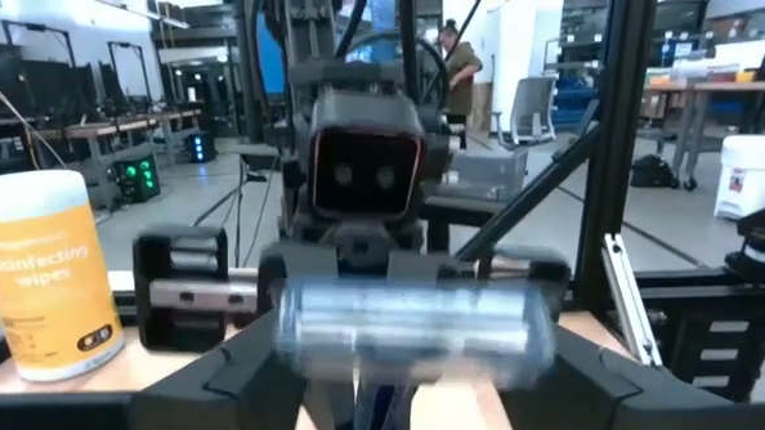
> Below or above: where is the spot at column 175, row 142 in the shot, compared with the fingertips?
The spot at column 175, row 142 appears above the fingertips in the shot.
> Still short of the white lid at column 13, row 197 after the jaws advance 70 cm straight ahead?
No
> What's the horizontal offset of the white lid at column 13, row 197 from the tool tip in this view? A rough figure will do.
Approximately 0.33 m left.
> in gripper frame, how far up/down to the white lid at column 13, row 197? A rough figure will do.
Shift 0.04 m down.
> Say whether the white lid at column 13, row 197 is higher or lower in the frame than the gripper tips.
The white lid at column 13, row 197 is higher in the frame.
